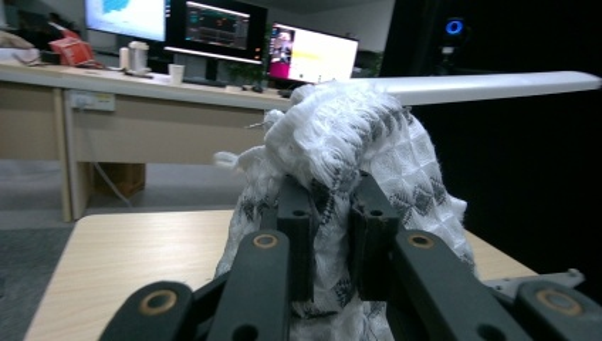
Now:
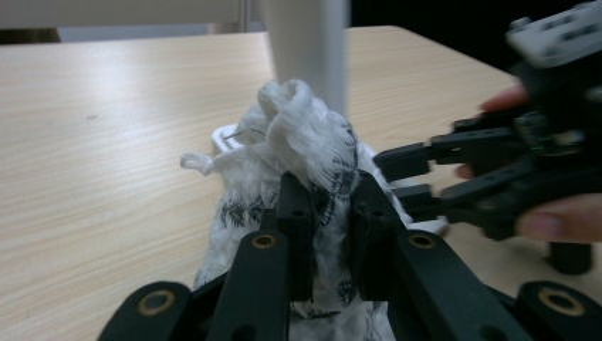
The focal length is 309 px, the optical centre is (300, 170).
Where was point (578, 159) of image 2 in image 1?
out of view
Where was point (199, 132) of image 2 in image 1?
hidden
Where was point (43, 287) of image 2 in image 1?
out of view
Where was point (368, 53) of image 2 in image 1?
hidden
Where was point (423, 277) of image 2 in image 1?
on the gripper
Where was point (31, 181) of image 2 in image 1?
hidden
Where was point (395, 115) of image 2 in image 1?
hidden
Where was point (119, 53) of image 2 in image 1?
[221, 222]
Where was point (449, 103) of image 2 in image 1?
hidden
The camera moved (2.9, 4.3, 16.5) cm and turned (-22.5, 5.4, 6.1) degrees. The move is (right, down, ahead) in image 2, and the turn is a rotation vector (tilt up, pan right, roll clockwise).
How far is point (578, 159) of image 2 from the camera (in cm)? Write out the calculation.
Same point in image 1: out of view, so can't triangulate
Estimated depth ≈ 15.0 cm
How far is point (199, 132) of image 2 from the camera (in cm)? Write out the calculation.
Same point in image 1: hidden, so can't triangulate
Estimated depth ≈ 28.7 cm
